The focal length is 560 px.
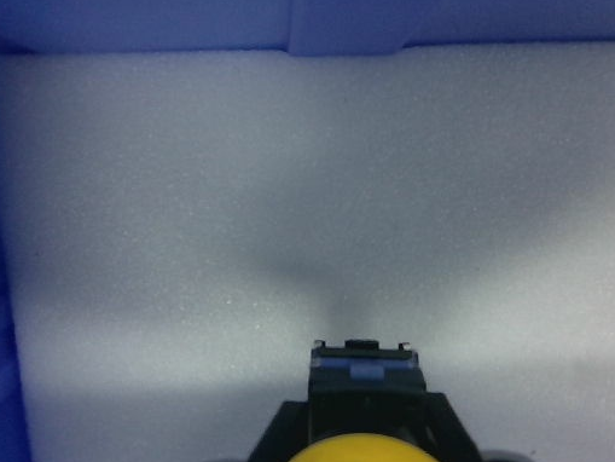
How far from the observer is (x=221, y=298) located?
7.98 inches

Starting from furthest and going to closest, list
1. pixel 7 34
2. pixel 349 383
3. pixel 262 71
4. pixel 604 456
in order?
pixel 604 456
pixel 262 71
pixel 7 34
pixel 349 383

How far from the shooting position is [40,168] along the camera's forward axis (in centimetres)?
19.8

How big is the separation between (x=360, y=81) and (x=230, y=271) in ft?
0.266

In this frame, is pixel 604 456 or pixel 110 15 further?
pixel 604 456

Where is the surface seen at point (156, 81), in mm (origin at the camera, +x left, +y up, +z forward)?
(52, 51, 193)

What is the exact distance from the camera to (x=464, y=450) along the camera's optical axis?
0.407ft

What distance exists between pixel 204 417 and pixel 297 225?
0.262ft

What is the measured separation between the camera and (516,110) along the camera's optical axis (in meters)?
0.197

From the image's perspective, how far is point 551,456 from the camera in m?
0.217

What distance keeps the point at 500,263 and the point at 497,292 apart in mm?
11

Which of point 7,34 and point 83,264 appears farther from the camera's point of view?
point 83,264

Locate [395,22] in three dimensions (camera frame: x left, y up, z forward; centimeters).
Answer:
(-2.4, 5.7, 15.4)

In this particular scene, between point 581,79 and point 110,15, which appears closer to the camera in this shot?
point 110,15

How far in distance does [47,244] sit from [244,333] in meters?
0.077

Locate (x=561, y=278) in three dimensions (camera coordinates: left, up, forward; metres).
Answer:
(-0.094, -0.018, 0.207)

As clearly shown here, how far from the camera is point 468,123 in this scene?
0.648 feet

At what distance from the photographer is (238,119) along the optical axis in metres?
0.195

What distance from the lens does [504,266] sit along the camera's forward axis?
206 mm

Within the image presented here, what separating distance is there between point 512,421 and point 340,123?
130 millimetres

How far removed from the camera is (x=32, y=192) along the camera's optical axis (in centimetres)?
19.9

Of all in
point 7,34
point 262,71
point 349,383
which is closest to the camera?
point 349,383

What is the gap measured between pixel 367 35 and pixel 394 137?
1.69 inches
